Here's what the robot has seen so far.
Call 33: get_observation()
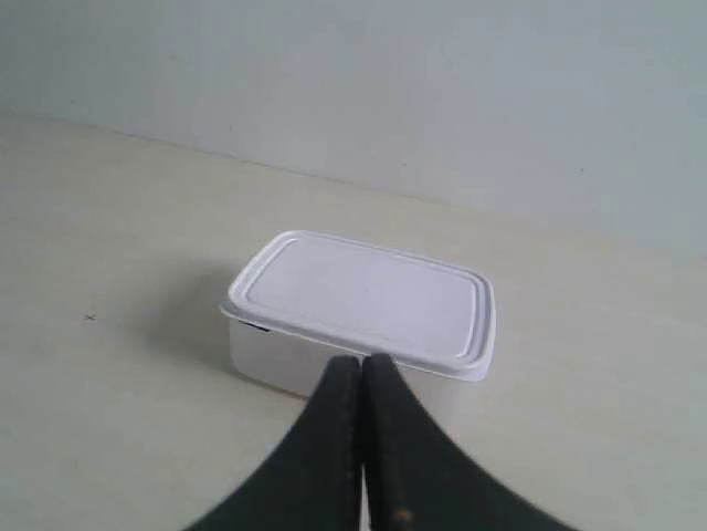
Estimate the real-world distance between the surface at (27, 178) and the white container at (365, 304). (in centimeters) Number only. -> 47.0
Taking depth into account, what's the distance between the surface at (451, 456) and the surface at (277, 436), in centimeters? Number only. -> 29.8
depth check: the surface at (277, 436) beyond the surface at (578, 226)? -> nope
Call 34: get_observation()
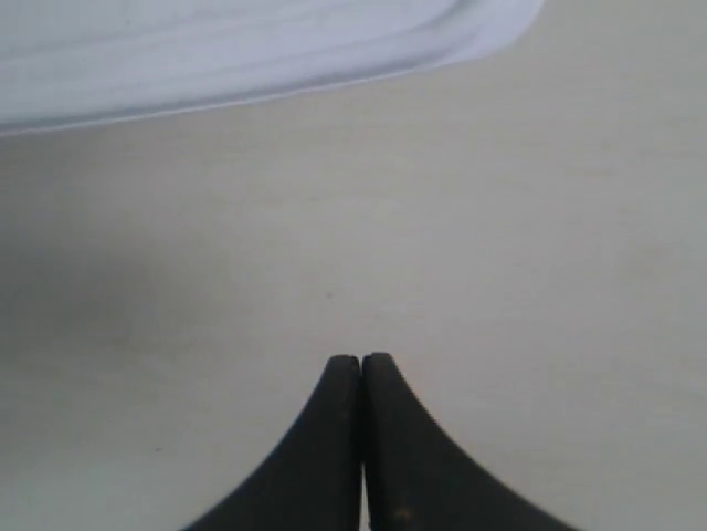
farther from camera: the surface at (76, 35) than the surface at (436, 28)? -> yep
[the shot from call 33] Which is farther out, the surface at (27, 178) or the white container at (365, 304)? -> surface at (27, 178)
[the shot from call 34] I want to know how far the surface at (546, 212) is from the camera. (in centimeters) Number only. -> 16.1
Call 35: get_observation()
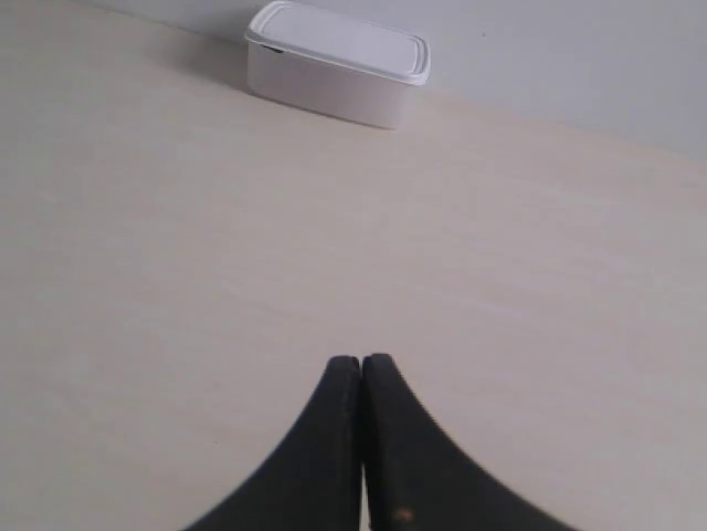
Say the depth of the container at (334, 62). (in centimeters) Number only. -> 52.4
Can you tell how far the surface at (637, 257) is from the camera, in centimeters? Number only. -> 48.2
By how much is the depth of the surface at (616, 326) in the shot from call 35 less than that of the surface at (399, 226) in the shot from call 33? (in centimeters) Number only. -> 24.4
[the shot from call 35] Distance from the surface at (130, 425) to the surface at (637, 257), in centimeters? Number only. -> 42.4
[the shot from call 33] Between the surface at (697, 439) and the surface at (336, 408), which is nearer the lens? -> surface at (336, 408)
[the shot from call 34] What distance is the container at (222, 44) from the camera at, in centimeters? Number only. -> 17.4
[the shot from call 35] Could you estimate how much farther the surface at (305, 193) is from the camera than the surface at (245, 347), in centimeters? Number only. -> 13.2
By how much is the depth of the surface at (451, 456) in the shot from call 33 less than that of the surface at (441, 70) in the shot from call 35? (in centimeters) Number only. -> 57.0
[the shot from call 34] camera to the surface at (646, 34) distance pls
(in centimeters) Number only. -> 14.2
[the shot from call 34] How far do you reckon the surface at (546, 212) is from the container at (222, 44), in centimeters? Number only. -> 11.3
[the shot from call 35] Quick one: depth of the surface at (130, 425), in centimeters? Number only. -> 27.1
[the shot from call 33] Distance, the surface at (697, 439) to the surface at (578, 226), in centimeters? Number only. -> 32.8
